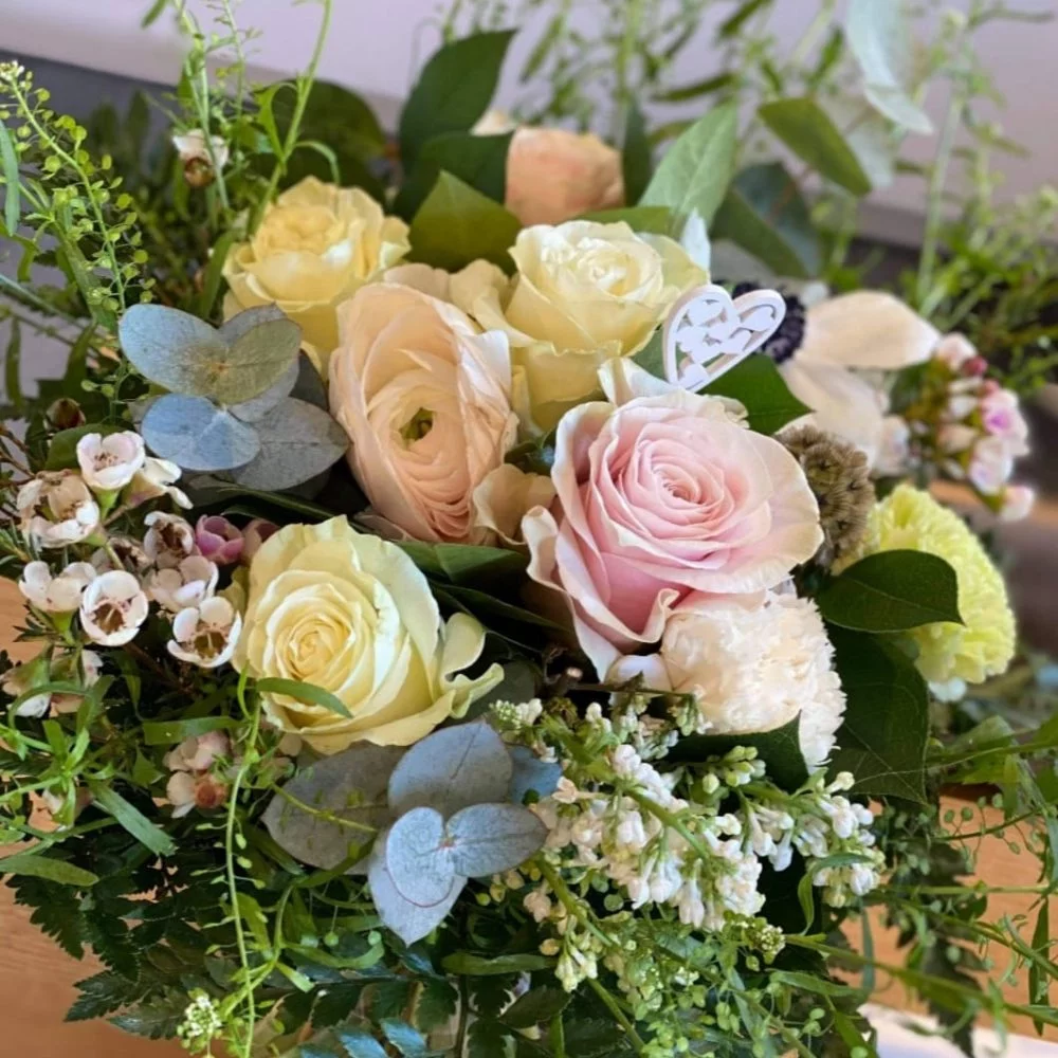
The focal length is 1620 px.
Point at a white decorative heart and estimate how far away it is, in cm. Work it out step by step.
Pixel: (716, 332)
Edge pixels: (664, 364), (781, 294)
Apparent span = √((781 − 664)² + (364 − 294)²) = 136 px
True span ≈ 3.0 cm
Depth = focal length × true span ÷ apparent span = 1620 × 3.0 ÷ 136 = 35.7 cm
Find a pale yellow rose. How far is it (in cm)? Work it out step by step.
Pixel: (354, 638)
Edge pixels: (253, 562), (460, 714)
Apparent span = √((460 − 253)² + (714 − 562)²) = 257 px
True span ≈ 5.2 cm
Depth = focal length × true span ÷ apparent span = 1620 × 5.2 ÷ 257 = 32.8 cm
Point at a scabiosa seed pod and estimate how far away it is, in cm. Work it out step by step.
Pixel: (834, 487)
Edge pixels: (815, 426), (853, 549)
Apparent span = √((853 − 815)² + (549 − 426)²) = 129 px
True span ≈ 3.1 cm
Depth = focal length × true span ÷ apparent span = 1620 × 3.1 ÷ 129 = 38.9 cm
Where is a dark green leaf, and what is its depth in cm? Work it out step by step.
Pixel: (880, 717)
Edge pixels: (863, 633), (895, 796)
Apparent span = √((895 − 863)² + (796 − 633)²) = 166 px
True span ≈ 3.8 cm
Depth = focal length × true span ÷ apparent span = 1620 × 3.8 ÷ 166 = 37.1 cm
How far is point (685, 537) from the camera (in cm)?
33.9
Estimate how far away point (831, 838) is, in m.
0.339
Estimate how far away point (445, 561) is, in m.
0.345
